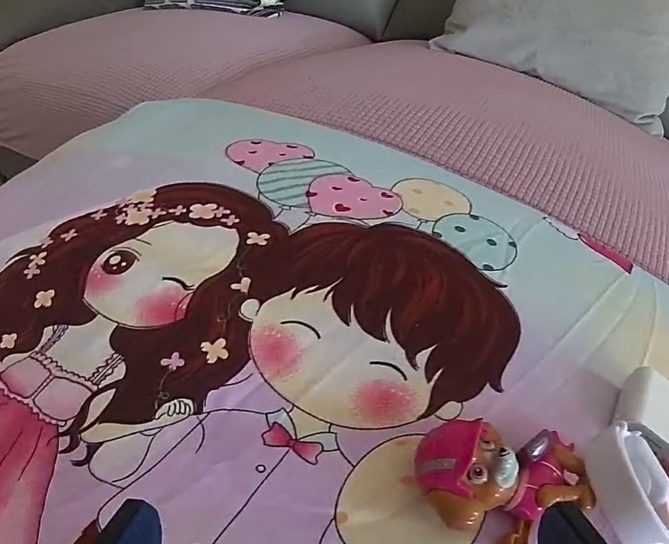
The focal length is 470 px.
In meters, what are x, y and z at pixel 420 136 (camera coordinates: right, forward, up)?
(0.083, 0.447, 0.137)

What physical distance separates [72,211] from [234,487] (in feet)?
0.72

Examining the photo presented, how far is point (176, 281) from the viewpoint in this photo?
24.1cm

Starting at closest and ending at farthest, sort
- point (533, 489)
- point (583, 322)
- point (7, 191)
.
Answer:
point (533, 489), point (583, 322), point (7, 191)

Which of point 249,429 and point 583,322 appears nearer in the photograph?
point 249,429

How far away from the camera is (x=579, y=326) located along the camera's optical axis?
0.829ft

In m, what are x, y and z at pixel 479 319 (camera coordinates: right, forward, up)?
(0.078, 0.245, -0.024)

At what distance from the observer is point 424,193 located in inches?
13.27

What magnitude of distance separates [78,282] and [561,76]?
2.365 ft

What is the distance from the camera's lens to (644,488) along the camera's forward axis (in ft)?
0.52

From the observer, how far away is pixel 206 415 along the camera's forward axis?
7.56 inches

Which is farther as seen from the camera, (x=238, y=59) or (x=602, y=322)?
(x=238, y=59)

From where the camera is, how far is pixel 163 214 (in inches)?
11.09

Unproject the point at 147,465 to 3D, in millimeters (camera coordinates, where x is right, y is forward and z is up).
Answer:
(-78, 169, -76)

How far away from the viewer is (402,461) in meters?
0.18

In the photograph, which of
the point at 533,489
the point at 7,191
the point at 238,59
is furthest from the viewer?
the point at 238,59

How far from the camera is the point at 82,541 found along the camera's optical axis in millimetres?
139

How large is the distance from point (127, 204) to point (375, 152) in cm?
20.1

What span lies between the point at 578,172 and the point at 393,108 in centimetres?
20.6

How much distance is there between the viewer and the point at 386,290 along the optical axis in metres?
0.25

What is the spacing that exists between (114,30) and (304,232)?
2.690ft

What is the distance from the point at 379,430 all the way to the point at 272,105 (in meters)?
0.40

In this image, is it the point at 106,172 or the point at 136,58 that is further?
the point at 136,58
